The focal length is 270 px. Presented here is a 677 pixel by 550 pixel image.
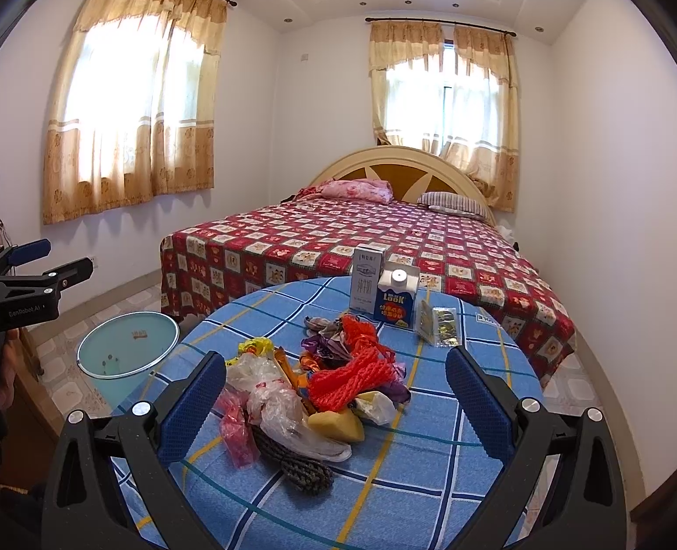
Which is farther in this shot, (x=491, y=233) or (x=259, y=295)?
(x=491, y=233)

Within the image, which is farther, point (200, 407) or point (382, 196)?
point (382, 196)

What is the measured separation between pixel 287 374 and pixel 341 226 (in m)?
1.073

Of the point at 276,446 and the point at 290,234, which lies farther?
the point at 290,234

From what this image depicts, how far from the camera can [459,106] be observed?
2.054m

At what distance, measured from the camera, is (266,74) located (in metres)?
2.362

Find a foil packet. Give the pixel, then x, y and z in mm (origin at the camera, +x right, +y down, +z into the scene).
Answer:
(442,327), at (195, 99, 475)

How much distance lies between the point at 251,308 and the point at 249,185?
256.1cm

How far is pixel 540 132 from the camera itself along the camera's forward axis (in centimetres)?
177.9

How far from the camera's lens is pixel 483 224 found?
1.850 m

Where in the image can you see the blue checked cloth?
(380, 470)

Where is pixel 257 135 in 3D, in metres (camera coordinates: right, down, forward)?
(-0.876, -1.531, 2.576)

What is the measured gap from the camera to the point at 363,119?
2442 millimetres

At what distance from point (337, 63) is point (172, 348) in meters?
3.106

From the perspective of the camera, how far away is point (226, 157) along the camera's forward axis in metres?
2.266

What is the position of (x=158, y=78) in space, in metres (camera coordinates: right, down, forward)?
(-1.263, -1.398, 1.195)

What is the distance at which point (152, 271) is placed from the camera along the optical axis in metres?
1.781

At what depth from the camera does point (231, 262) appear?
0.950m

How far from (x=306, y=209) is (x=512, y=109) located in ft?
7.229
